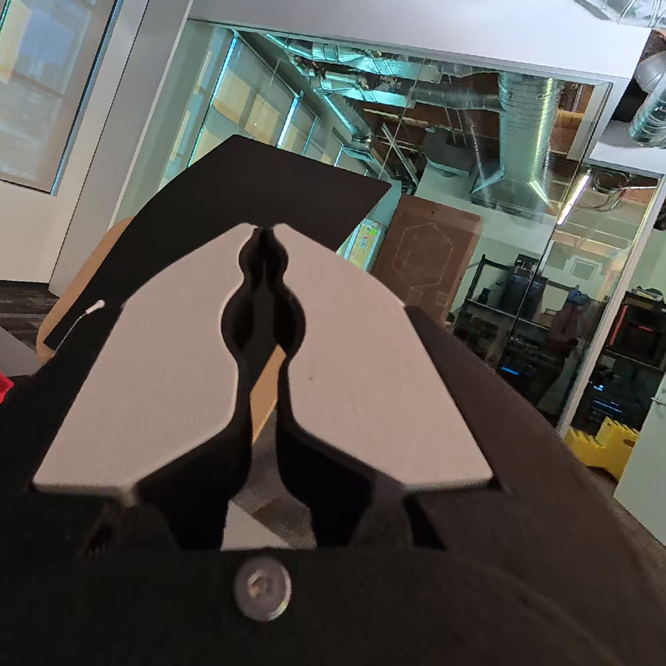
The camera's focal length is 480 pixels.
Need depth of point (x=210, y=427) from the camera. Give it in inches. 2.9
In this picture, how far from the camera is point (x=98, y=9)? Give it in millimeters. 2928
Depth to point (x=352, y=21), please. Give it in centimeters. 282.7
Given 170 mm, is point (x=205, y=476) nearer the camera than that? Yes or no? Yes.
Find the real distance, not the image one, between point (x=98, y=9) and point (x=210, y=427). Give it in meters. 4.084
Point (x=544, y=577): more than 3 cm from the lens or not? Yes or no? Yes.
